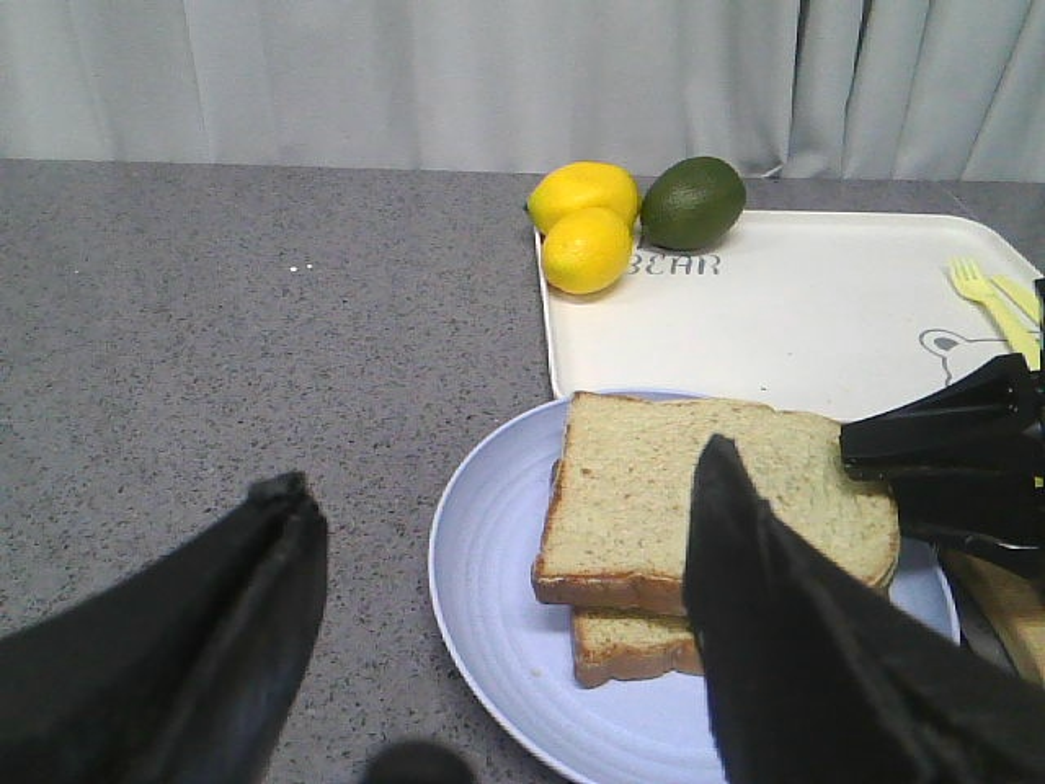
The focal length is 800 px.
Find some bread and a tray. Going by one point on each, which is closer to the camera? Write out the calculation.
Bread: at (618, 644), depth ≈ 32.2 cm
Tray: at (833, 314), depth ≈ 56.6 cm
Depths: 32.2 < 56.6
Closer: bread
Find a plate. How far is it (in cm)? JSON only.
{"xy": [640, 730], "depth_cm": 31.7}
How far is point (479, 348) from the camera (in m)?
0.517
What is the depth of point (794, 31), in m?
0.664
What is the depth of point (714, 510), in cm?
10.8
